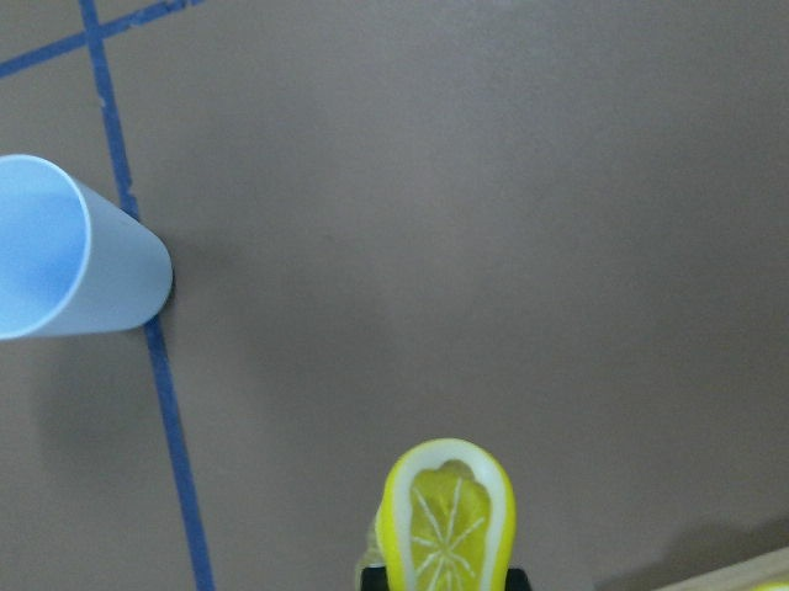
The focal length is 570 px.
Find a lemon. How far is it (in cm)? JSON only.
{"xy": [445, 520], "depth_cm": 14.4}
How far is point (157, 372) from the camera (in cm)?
30.5
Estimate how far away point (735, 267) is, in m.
0.273
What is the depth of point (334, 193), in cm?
30.7
